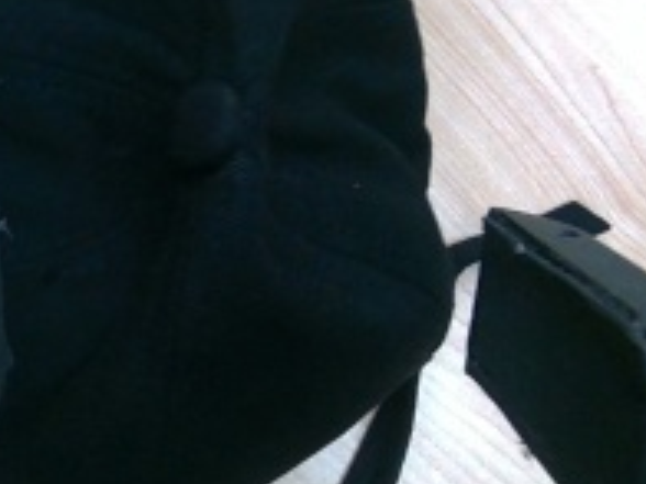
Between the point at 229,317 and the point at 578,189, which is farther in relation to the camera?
the point at 578,189

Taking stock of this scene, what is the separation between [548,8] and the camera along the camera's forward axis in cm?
28.6

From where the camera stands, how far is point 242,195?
139 millimetres

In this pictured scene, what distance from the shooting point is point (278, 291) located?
0.472 ft

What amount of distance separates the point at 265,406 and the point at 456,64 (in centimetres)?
16.7

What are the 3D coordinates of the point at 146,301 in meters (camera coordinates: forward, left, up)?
(0.145, 0.036, -0.012)

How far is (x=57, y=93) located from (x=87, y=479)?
3.32 inches

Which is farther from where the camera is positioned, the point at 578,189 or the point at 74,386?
the point at 578,189

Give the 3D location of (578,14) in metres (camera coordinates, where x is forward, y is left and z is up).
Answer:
(0.290, -0.094, 0.087)

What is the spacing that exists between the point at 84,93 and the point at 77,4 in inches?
0.82

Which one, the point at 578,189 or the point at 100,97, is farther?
the point at 578,189

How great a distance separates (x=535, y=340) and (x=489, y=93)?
0.649 ft

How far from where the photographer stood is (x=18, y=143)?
15.3cm

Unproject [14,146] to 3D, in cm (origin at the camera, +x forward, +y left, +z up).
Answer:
(15.3, 7.0, 2.2)

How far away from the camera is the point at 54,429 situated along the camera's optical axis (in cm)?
14.6

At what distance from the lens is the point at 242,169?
13.9cm

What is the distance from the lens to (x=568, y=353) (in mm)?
86

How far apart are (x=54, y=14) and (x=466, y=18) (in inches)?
6.66

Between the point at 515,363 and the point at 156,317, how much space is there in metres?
0.074

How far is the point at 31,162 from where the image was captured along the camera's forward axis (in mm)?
152

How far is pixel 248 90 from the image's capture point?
140mm
